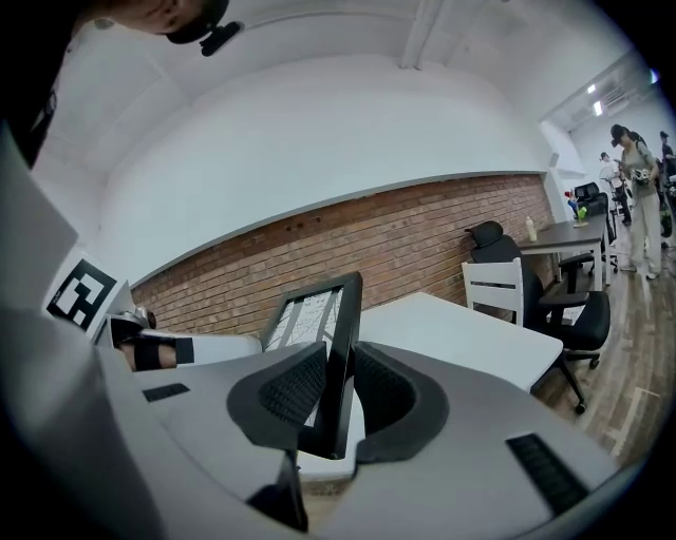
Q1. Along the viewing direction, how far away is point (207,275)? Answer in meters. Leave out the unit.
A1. 0.977

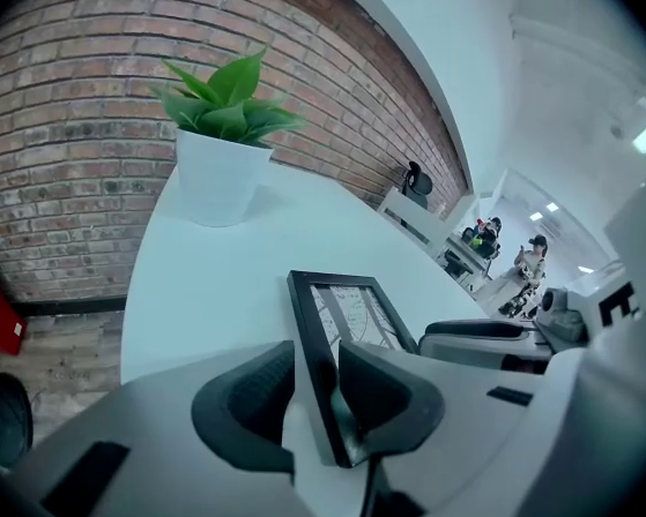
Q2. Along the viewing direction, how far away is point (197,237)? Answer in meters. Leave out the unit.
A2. 0.165

